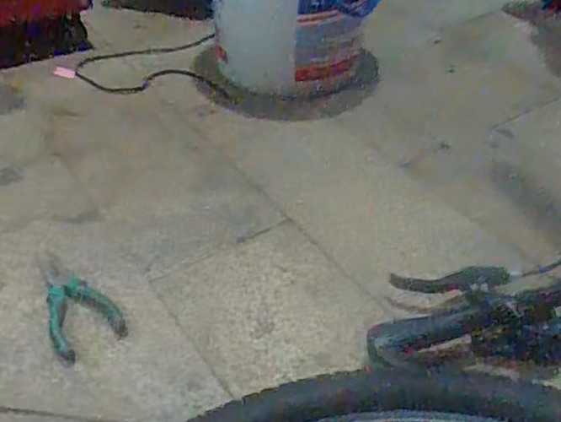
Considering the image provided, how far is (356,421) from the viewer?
0.484m

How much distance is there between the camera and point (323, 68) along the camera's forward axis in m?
1.049

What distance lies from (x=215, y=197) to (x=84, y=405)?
330mm

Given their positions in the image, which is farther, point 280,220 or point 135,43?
point 135,43

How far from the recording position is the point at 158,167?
847 millimetres

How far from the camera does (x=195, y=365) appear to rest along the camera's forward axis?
23.37 inches

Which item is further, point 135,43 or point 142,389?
point 135,43

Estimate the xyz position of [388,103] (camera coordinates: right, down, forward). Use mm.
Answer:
(184, -182, 1001)

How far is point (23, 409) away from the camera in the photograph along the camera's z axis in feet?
1.801

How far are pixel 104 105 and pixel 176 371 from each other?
0.510 meters

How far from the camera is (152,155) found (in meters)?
0.862

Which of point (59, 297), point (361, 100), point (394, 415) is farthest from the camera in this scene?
point (361, 100)

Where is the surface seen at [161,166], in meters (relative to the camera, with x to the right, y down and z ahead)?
(-0.171, -0.063, 0.846)

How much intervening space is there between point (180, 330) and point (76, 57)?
0.652 metres

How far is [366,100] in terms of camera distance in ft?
3.341

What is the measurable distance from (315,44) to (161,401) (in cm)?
67.2

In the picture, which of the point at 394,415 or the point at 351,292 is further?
the point at 351,292

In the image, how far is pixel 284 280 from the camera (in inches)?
26.88

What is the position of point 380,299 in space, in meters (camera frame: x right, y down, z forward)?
(0.113, 0.100, 0.667)

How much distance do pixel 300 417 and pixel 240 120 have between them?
57.1cm

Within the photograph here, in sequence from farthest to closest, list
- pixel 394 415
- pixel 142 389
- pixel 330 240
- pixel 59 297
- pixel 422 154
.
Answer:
1. pixel 422 154
2. pixel 330 240
3. pixel 59 297
4. pixel 142 389
5. pixel 394 415

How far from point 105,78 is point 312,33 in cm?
35.9

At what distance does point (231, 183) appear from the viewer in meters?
0.831
